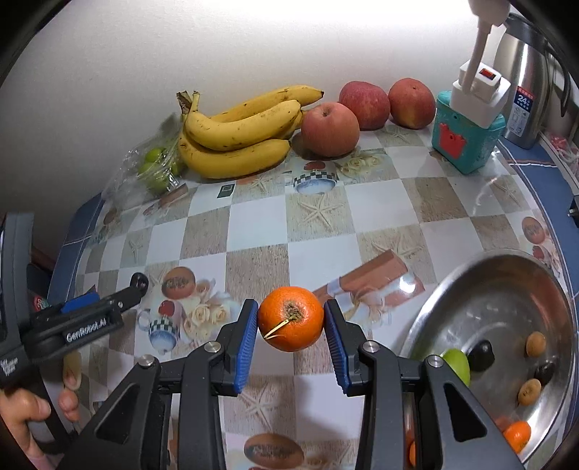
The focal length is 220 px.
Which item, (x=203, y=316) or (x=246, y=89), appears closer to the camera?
(x=203, y=316)

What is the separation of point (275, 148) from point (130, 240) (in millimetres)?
264

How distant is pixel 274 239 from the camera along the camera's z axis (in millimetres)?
225

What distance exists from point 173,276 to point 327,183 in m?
0.21

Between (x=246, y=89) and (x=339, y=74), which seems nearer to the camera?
(x=339, y=74)

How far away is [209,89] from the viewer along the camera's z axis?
0.945 feet

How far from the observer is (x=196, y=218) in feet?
0.88

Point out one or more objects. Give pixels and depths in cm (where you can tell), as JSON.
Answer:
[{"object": "orange tangerine", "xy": [290, 319], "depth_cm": 10.3}, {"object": "steel bowl", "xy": [507, 289]}]

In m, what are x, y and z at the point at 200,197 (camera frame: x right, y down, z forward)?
(-0.122, -0.071, 0.286)

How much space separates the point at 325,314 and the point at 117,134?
0.54 m

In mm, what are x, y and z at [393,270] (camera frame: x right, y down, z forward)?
(93, 19, 182)

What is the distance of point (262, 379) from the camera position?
16.7cm

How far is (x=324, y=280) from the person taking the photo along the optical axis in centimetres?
19.5

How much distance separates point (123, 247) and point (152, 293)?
4.90 inches

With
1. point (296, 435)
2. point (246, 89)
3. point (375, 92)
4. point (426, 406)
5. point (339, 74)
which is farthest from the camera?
point (246, 89)

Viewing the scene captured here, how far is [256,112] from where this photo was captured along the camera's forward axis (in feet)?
0.86

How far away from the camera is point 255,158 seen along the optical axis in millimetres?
260

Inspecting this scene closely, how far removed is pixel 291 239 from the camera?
0.723 ft
